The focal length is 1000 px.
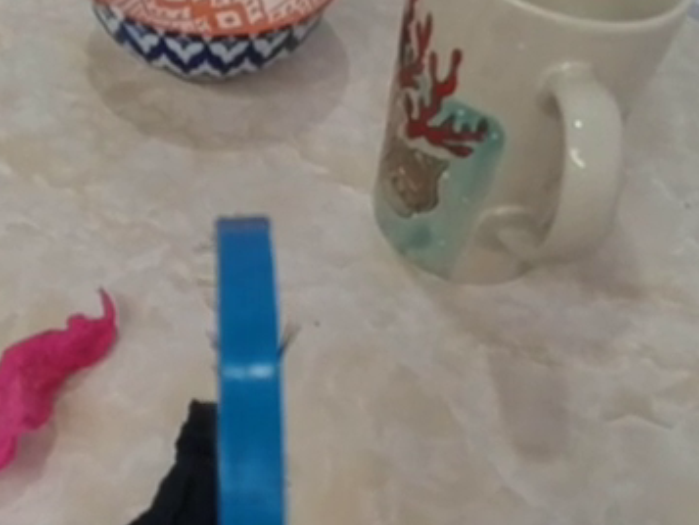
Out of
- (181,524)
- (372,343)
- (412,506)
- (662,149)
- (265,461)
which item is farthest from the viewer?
(662,149)

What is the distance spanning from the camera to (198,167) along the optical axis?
408mm

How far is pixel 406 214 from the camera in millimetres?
377

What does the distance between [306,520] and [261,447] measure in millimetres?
218

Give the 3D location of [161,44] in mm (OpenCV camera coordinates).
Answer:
(-74, -86, 384)

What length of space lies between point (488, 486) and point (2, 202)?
214mm

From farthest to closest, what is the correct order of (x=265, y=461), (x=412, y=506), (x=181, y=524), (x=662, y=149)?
(x=662, y=149)
(x=412, y=506)
(x=181, y=524)
(x=265, y=461)

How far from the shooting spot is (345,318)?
0.374 meters

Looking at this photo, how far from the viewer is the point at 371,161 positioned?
0.426 m

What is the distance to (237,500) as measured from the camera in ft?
0.367

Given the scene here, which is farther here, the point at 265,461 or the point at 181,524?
the point at 181,524

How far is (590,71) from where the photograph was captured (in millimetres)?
291

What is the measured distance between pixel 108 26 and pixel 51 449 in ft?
0.572

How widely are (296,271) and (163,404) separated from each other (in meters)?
0.077

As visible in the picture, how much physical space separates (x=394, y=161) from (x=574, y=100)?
0.100 metres

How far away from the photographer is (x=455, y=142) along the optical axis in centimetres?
33.3

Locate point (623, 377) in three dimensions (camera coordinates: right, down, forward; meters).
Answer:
(0.105, 0.044, 0.379)

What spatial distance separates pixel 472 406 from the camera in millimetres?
359

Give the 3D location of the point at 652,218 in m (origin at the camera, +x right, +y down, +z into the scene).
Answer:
(0.133, -0.019, 0.434)

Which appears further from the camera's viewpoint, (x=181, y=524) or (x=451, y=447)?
(x=451, y=447)

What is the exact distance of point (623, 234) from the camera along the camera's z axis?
42.4 centimetres

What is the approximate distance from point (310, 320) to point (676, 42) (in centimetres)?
27.5
